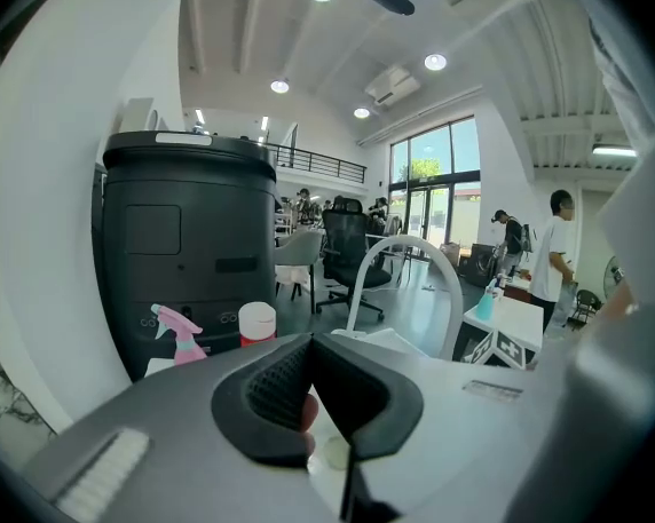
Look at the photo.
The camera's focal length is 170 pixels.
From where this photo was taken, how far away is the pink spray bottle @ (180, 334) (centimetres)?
21 cm

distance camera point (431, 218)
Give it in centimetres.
481 cm

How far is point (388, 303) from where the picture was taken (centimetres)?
202 cm

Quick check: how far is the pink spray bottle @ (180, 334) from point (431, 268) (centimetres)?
486 cm

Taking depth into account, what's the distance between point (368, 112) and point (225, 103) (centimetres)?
443 cm

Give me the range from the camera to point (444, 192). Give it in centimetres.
433 cm

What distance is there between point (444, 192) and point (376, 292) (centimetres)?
417 cm

